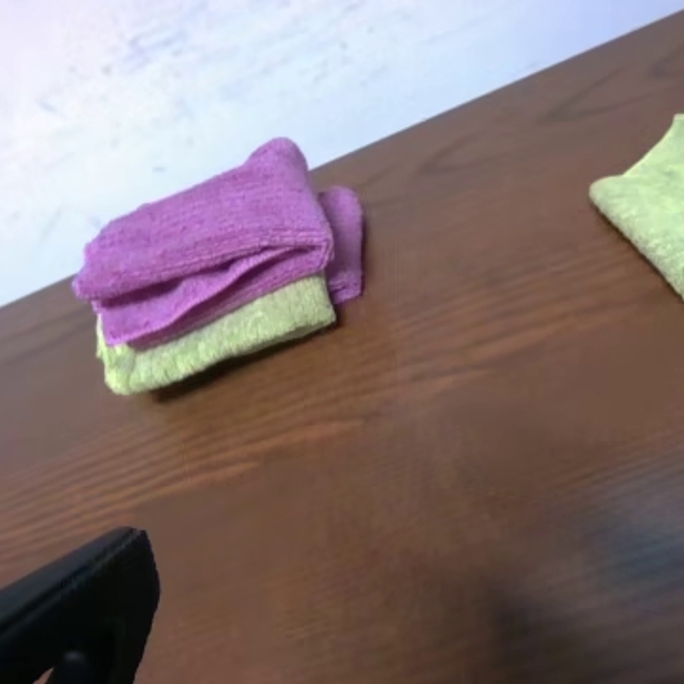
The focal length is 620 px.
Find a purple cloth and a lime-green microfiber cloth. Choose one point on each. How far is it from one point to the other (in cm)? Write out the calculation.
Purple cloth: at (221, 244), depth ≈ 35.5 cm
Lime-green microfiber cloth: at (287, 314), depth ≈ 37.7 cm
Offset in the image plane ≈ 5.2 cm
Depth offset = 37.7 − 35.5 = 2.2 cm
Straight-line distance = √(offset in the image plane² + depth offset²) = √(5.2² + 2.2²) = 5.6 cm
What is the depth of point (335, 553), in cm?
27.7
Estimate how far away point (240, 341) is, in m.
0.375
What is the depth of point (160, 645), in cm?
27.3
